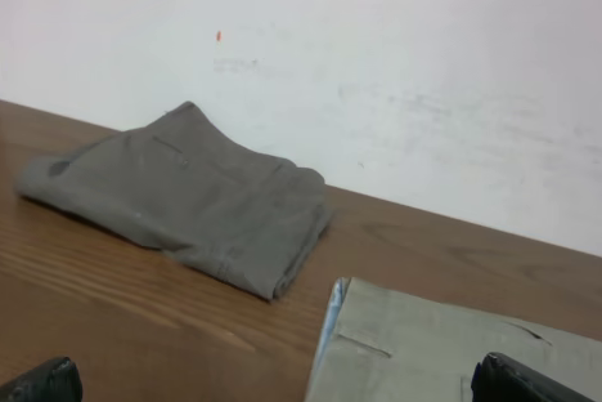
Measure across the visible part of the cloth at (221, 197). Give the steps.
Actual span ~ 26.3 cm
Edges: (93, 143), (317, 239)
Apparent span = sqrt((317 - 93)**2 + (239 - 143)**2) = 244 px
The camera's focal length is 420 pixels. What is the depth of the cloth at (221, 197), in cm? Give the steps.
Distance from the camera = focal length * actual span / apparent span = 420 * 26.3 / 244 = 45.3 cm
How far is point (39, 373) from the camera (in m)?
0.081
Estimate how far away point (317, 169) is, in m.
0.600
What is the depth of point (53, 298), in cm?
32.6
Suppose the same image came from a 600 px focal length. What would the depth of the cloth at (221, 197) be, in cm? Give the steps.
Distance from the camera = focal length * actual span / apparent span = 600 * 26.3 / 244 = 64.7 cm
